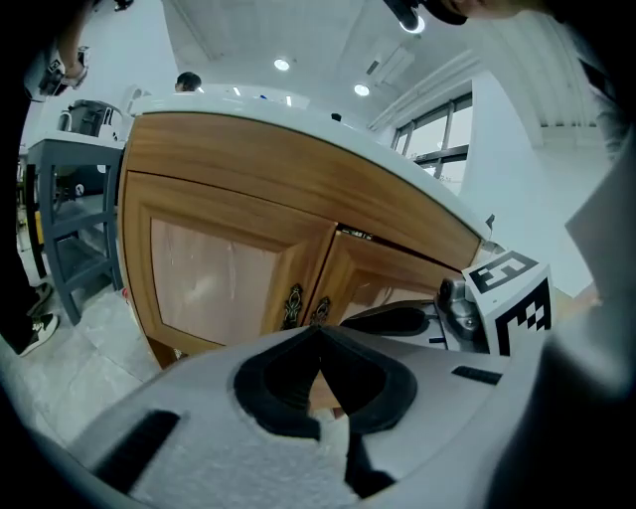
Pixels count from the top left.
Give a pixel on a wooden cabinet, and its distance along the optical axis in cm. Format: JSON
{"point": [230, 268], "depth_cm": 15}
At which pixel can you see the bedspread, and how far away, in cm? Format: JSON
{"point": null, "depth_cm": null}
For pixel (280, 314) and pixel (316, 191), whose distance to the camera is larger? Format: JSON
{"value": "pixel (280, 314)"}
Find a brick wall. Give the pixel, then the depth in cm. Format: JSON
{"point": null, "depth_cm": null}
